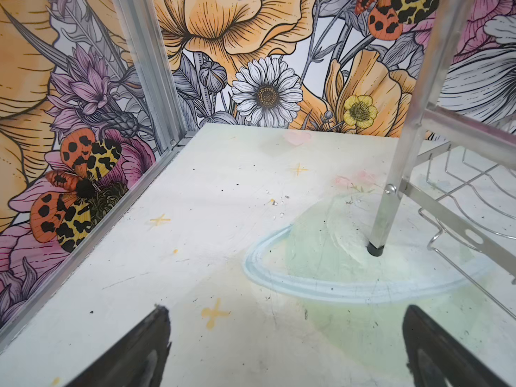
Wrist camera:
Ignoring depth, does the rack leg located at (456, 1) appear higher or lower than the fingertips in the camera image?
higher

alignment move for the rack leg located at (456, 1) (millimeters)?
right 96, up 114

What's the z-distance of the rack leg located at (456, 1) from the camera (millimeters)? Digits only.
131

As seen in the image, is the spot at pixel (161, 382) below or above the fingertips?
below

